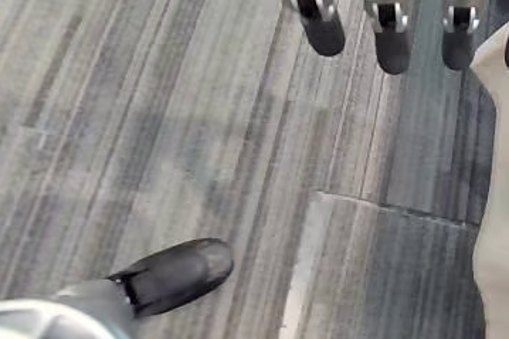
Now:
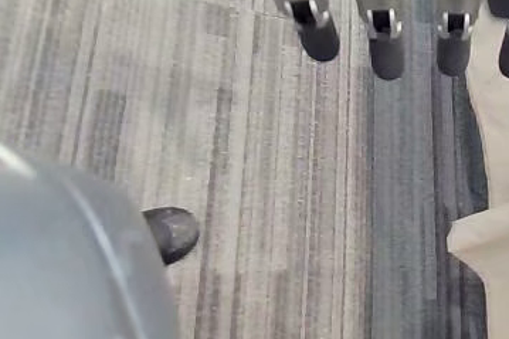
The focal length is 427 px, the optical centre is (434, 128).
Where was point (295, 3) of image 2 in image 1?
on the gripper
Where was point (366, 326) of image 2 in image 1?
[385, 173]
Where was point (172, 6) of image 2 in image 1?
out of view
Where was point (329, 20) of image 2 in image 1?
on the gripper
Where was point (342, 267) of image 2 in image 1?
[372, 119]
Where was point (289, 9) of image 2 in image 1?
on the gripper
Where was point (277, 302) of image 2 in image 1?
[315, 130]
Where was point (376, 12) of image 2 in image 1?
on the gripper
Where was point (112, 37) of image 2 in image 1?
out of view
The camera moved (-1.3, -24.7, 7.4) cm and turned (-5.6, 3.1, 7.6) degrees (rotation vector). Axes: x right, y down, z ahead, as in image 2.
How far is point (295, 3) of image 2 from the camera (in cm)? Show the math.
In image 1: it moves with the camera, so can't triangulate
Depth by eye ≈ 13.2 cm
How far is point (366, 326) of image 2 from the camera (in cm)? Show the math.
In image 1: (385, 173)
Lens distortion: small
Without the rotation = (385, 173) rotated by (5.6, -3.1, -7.6) degrees = (366, 139)
Shift in y = 139 − 326 = -187 px
Pixels from centre = 139 − 128 = 11 px
Depth = (focal length × move down − pixels from centre × move ahead) ÷ shift = (427 × (-24.7) − 11 × 7.4) ÷ (-187) = (-10546.9 − 81.4) ÷ (-187) = -10628.3 ÷ (-187) = 56.8 cm
